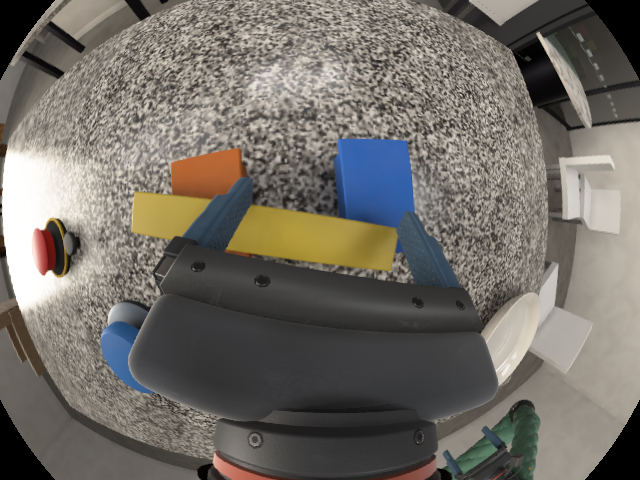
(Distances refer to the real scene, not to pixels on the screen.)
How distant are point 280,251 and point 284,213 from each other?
29 mm

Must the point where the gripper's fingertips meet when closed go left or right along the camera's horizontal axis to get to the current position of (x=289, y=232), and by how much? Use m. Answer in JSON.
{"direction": "left", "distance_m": 0.030}

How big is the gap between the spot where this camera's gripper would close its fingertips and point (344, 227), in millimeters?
26

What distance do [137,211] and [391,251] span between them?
228 millimetres

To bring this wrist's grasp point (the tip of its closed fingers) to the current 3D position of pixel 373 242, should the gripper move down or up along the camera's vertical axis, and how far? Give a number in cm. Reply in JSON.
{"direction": "down", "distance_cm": 2.7}

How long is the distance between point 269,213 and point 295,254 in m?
0.037

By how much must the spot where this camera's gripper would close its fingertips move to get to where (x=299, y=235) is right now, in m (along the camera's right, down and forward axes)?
(-0.023, 0.021, 0.014)

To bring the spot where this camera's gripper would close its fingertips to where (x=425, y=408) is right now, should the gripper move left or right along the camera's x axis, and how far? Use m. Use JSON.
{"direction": "right", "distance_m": 0.019}

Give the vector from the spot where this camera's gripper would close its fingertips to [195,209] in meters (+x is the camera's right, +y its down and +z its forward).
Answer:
(-0.106, 0.001, 0.000)

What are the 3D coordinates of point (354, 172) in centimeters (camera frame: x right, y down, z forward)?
(3.1, -6.0, 18.5)

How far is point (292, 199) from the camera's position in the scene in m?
0.238

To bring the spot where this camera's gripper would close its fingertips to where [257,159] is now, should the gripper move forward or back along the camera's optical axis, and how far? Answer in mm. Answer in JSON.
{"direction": "forward", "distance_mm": 75}

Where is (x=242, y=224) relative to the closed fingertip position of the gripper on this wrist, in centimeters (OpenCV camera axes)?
(-6.6, 1.3, 0.7)

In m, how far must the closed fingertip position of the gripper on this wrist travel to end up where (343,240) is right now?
0.034

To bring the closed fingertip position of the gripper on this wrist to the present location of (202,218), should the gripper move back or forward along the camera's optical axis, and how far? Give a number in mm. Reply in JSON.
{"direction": "back", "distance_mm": 56}

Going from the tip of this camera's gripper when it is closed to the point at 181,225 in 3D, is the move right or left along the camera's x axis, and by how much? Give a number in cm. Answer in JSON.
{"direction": "left", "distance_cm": 11.9}

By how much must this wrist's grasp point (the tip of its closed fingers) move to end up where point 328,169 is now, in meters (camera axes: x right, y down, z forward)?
(0.003, -0.056, 0.088)

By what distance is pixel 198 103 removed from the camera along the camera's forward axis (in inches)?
8.00

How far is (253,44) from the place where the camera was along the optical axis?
198 millimetres

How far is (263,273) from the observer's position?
62 millimetres
